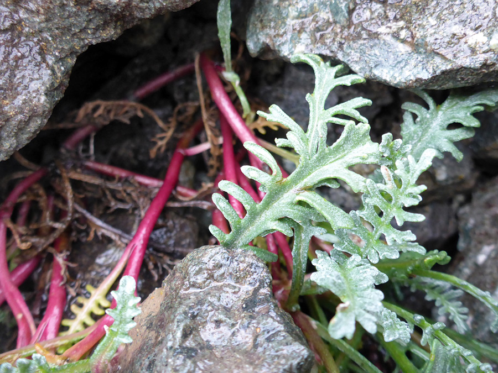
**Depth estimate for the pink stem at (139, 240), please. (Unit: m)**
0.129 m.

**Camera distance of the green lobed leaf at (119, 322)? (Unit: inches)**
3.9 in.

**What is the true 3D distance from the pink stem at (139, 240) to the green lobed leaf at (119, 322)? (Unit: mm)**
34 mm.

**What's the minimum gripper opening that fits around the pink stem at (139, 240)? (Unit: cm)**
0.4 cm.

